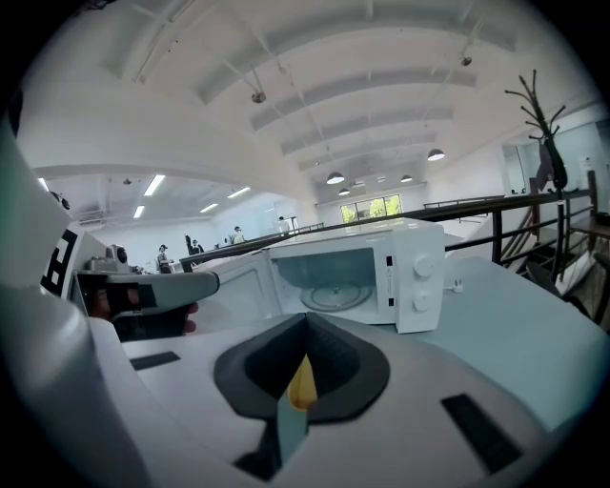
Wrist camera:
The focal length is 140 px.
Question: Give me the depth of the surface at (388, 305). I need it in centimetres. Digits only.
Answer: 30.4

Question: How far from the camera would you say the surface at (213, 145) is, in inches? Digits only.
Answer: 79.1

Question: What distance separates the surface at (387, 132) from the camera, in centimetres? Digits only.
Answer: 347.7

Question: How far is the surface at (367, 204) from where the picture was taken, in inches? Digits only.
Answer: 228.0

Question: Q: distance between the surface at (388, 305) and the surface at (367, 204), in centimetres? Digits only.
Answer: 623.0

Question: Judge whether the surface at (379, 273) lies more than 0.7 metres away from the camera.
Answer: No

